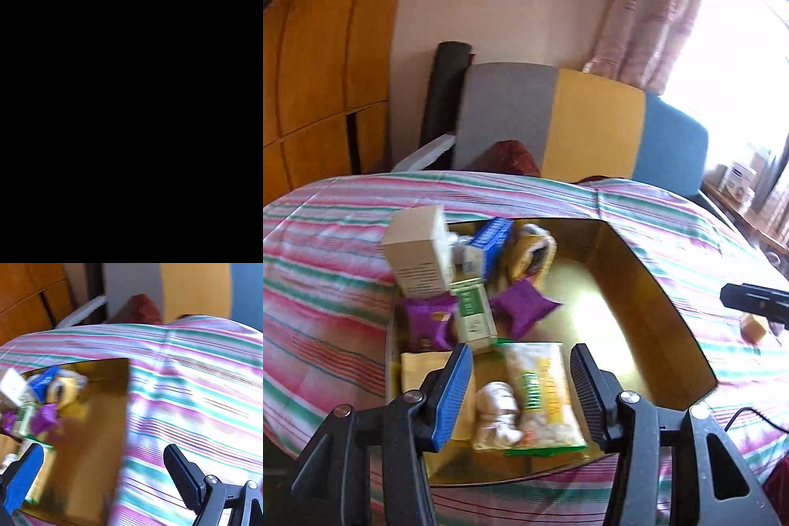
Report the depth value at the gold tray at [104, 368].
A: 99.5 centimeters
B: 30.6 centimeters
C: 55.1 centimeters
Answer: B: 30.6 centimeters
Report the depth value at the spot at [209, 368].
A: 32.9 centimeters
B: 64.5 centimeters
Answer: A: 32.9 centimeters
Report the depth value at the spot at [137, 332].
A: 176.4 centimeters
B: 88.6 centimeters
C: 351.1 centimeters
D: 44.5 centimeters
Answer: D: 44.5 centimeters
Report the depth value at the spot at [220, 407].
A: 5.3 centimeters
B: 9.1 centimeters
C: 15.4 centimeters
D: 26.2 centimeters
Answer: D: 26.2 centimeters
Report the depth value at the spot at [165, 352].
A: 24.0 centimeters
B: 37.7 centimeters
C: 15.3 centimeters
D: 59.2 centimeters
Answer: B: 37.7 centimeters
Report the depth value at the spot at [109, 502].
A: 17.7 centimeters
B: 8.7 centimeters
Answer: A: 17.7 centimeters
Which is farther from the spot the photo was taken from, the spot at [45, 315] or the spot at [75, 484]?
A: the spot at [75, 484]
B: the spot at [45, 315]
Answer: B: the spot at [45, 315]
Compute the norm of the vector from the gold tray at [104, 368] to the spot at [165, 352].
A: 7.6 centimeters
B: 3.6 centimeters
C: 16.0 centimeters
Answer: C: 16.0 centimeters
